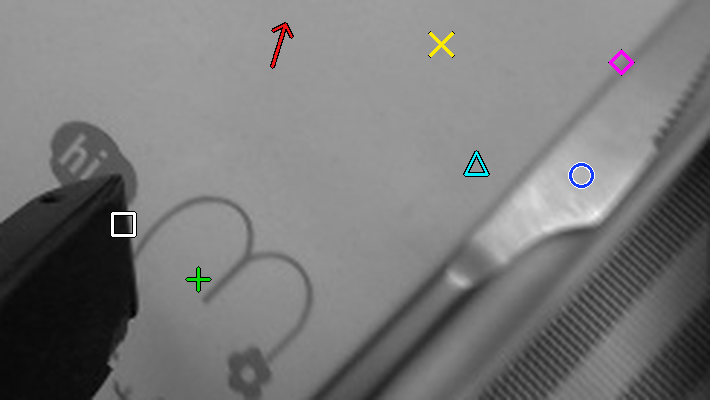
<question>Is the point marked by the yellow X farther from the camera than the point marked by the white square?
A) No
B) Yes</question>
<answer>B) Yes</answer>
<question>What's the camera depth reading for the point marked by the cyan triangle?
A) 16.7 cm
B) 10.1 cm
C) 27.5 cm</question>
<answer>A) 16.7 cm</answer>
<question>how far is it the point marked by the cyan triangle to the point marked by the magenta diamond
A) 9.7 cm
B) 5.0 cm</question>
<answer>B) 5.0 cm</answer>
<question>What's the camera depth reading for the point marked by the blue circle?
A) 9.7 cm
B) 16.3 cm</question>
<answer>B) 16.3 cm</answer>
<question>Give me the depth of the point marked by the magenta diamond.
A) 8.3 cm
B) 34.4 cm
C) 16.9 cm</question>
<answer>C) 16.9 cm</answer>
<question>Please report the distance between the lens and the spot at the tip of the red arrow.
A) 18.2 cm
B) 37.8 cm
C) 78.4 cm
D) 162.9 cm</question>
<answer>A) 18.2 cm</answer>
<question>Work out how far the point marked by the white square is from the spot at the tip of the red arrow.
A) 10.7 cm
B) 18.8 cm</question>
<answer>A) 10.7 cm</answer>
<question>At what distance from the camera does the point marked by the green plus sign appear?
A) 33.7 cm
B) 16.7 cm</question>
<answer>B) 16.7 cm</answer>
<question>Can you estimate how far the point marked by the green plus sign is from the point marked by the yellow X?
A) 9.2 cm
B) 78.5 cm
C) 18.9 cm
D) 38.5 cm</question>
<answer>A) 9.2 cm</answer>
